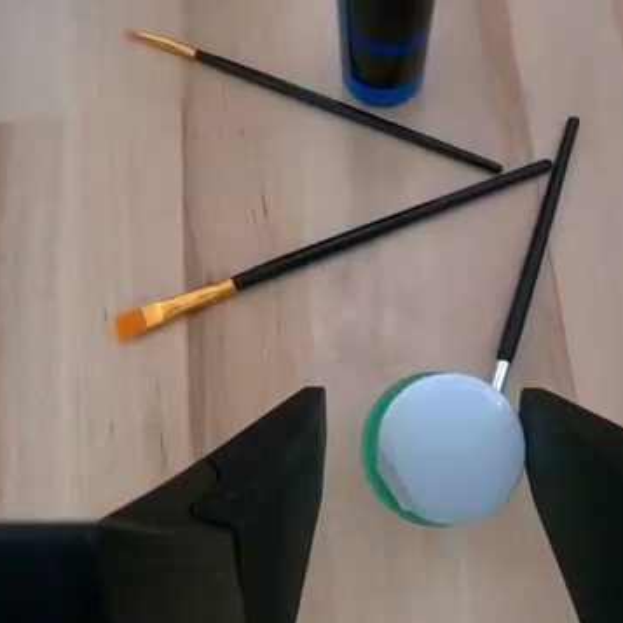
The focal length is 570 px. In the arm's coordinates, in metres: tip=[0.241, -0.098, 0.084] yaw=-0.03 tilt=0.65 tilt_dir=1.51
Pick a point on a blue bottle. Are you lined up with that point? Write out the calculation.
Blue bottle: at (388, 42)
Where the gripper would land if lowered vertically: (426, 417)
Error right in the image: about -0.005 m
Error up in the image: about 0.131 m
Image right, in the arm's axes = (cos(yaw), sin(yaw)) = (cos(-0.03), sin(-0.03)) = (1.000, -0.030)
Image up, in the arm's axes = (-sin(yaw), cos(yaw)) = (0.030, 1.000)
Move = error right * image right + error up * image up = -0.005 * (1.000, -0.030) + 0.131 * (0.030, 1.000) = (-0.001, 0.131) m
Target = tip + move = (0.241, -0.098) + (-0.001, 0.131) = (0.240, 0.033) m
Distance to move = sqrt((-0.001)^2 + 0.131^2) = 0.131 m
Lined up (within 0.02 m)? 0.131 >= 0.02, so no
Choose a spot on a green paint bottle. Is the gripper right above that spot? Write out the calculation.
Green paint bottle: at (449, 449)
Where the gripper would land if lowered vertically: (426, 417)
Error right in the image: about 0.002 m
Error up in the image: about -0.007 m
Image right, in the arm's axes = (cos(yaw), sin(yaw)) = (cos(-0.03), sin(-0.03)) = (1.000, -0.030)
Image up, in the arm's axes = (-sin(yaw), cos(yaw)) = (0.030, 1.000)
Move = error right * image right + error up * image up = 0.002 * (1.000, -0.030) + (-0.007) * (0.030, 1.000) = (0.002, -0.007) m
Target = tip + move = (0.241, -0.098) + (0.002, -0.007) = (0.243, -0.105) m
Distance to move = sqrt(0.002^2 + (-0.007)^2) = 0.007 m
Lined up (within 0.02 m)? 0.007 < 0.02, so yes
